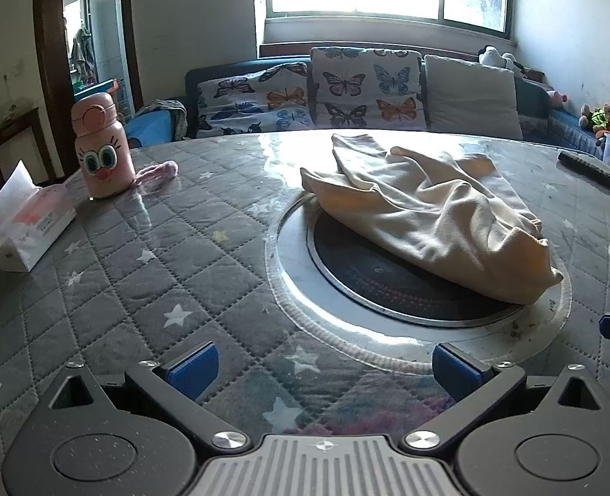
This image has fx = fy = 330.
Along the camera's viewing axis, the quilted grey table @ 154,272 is 287 mm out.
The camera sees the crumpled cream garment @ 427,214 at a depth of 321 mm.
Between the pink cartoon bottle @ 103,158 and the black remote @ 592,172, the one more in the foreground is the pink cartoon bottle.
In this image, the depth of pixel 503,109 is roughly 1557 mm.
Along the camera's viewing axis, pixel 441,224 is 292 mm out.
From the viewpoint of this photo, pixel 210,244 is 317 mm away.
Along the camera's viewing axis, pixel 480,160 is 426 mm out.
